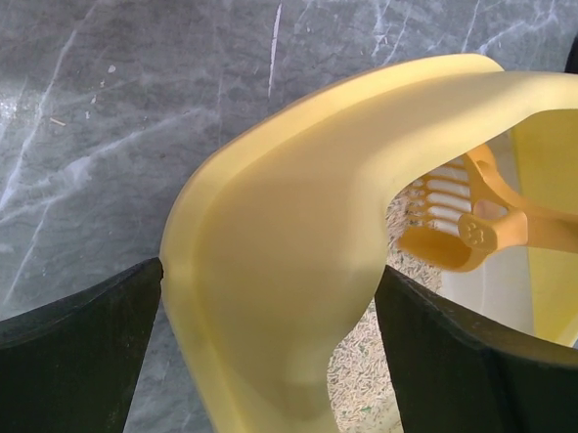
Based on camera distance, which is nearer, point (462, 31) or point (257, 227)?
point (257, 227)

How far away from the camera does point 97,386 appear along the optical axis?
0.097 m

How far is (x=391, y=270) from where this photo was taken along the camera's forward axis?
0.435ft

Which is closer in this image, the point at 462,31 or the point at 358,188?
the point at 358,188

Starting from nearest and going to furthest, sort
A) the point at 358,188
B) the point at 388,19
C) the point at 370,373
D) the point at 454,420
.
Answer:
the point at 454,420
the point at 358,188
the point at 388,19
the point at 370,373

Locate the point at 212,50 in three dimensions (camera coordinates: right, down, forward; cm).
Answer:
(-4.9, -10.6, 24.4)

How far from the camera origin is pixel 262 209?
141mm

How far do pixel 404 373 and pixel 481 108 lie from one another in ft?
0.363

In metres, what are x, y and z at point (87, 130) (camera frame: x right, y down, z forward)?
(-0.113, -0.048, 0.212)

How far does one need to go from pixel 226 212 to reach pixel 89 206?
110 mm

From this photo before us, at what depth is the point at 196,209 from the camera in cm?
16.1

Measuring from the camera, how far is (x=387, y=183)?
0.443ft

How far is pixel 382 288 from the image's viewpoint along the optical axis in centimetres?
13.4

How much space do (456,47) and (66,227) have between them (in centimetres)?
36.2

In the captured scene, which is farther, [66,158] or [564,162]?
[564,162]

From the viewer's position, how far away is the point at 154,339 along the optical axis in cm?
24.5

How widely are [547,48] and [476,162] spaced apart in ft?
1.128

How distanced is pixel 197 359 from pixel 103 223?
0.343 feet

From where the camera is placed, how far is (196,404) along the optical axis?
0.872 ft

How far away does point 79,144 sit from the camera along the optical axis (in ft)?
0.693

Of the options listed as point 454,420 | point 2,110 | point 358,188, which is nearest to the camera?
point 454,420

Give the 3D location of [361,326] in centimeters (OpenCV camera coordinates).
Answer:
(6.0, 9.1, 31.4)

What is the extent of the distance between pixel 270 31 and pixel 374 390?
1.039 ft
